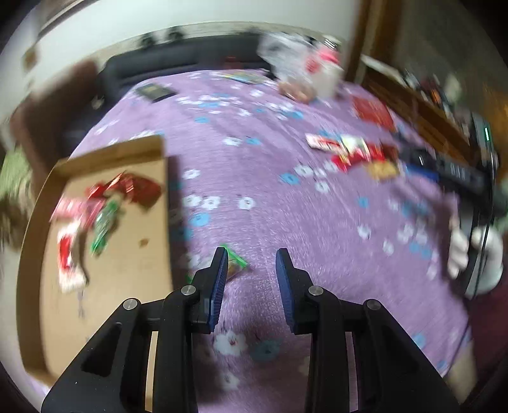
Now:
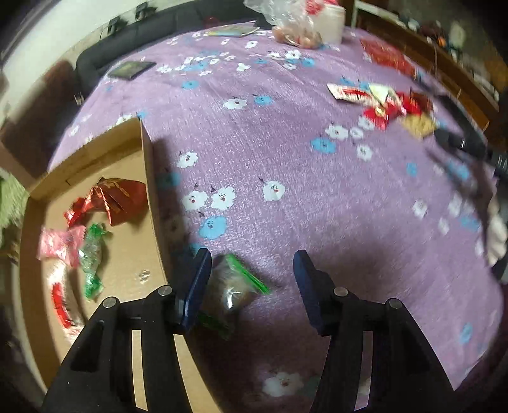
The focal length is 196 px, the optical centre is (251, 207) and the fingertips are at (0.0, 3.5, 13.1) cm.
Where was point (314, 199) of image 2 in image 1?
[274, 212]
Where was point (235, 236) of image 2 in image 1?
[214, 227]
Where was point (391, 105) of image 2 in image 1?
[357, 154]
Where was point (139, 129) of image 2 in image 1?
[161, 145]
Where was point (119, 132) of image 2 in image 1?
[145, 143]
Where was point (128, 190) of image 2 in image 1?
[144, 185]
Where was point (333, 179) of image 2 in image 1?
[291, 202]
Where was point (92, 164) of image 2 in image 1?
[117, 160]
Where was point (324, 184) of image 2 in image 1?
[284, 204]
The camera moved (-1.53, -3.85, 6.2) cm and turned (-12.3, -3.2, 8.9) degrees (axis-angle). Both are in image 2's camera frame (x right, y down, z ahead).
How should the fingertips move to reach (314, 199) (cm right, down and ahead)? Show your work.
Match in image 1: (274, 212)
Lens distortion: small
Without the rotation = (274, 212) rotated by (12.3, 3.2, -8.9) degrees = (283, 165)
Disparity in y = 165 - 199 = -34 px
Pixels from centre = 165 - 207 = -42 px
Depth = (focal length × move down - pixels from centre × move ahead) / disparity = (196 × (-3.85) - (-42) × 6.2) / (-34) = (-754.6 - (-260.4)) / (-34) = -494.2 / (-34) = 14.5 cm
Right of the camera ≈ 4.9 cm
Down from the camera ≈ -0.6 cm
From the fingertips = (right, down, depth) - fingertips = (4.9, -0.6, 14.5) - (0.0, 3.5, 13.1) = (4.9, -4.1, 1.4) cm
Between the fingers? no
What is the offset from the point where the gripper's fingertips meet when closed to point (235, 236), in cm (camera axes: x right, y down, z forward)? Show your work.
Match in image 1: (214, 227)
Lens distortion: small
Without the rotation = (214, 227) rotated by (12.3, 3.2, -8.9) degrees = (226, 190)
Disparity in y = 190 - 236 = -46 px
Pixels from centre = 190 - 207 = -17 px
Depth = (focal length × move down - pixels from centre × move ahead) / disparity = (196 × (-3.85) - (-17) × 6.2) / (-46) = (-754.6 - (-105.4)) / (-46) = -649.2 / (-46) = 14.1 cm
Right of the camera = (x - centre x) × depth / focal length = (235 - 251) × 14.1 / 196 = -1.2 cm
Down from the camera = (y - centre y) × depth / focal length = (236 - 207) × 14.1 / 196 = 2.1 cm
From the fingertips = (right, down, depth) - fingertips = (-1.2, 2.1, 14.1) - (0.0, 3.5, 13.1) = (-1.2, -1.4, 1.0) cm
Between the fingers? maybe
